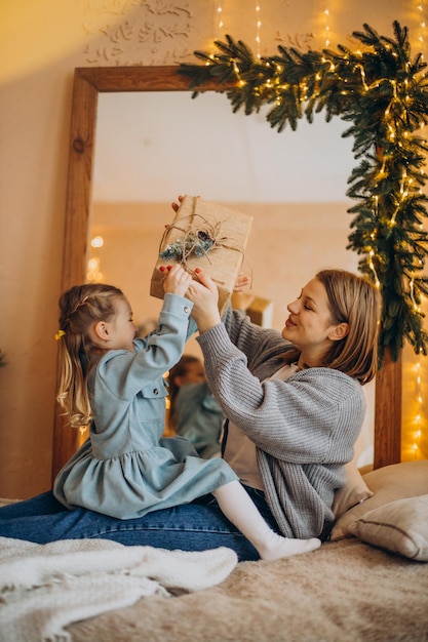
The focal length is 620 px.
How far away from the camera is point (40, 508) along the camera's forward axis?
1741mm

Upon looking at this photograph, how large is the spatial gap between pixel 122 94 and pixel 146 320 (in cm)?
94

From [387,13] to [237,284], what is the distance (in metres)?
1.39

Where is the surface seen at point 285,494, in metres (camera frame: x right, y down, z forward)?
(0.19, 0.45, 1.62)

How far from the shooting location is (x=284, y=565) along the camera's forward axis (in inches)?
56.7

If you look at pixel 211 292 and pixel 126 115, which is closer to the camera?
pixel 211 292

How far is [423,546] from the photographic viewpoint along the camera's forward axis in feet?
4.42

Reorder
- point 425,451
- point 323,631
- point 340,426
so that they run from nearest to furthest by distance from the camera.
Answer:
1. point 323,631
2. point 340,426
3. point 425,451

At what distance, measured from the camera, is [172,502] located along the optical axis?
5.12 ft

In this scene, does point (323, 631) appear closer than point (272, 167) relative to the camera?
Yes

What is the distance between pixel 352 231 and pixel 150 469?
4.55ft

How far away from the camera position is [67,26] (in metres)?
2.66

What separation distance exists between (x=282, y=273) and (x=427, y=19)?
1155 millimetres

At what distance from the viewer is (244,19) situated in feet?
8.34

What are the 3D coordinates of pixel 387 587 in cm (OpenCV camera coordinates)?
(35, 54, 125)

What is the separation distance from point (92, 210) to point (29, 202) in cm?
29

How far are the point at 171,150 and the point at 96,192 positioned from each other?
358mm

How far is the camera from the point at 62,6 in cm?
268

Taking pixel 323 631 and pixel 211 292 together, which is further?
pixel 211 292

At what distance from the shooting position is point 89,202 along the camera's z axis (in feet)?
8.30

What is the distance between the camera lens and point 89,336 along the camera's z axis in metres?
1.74

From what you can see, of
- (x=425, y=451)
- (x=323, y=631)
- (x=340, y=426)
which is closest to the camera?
(x=323, y=631)

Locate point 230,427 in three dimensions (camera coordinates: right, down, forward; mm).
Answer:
(50, 320, 1875)
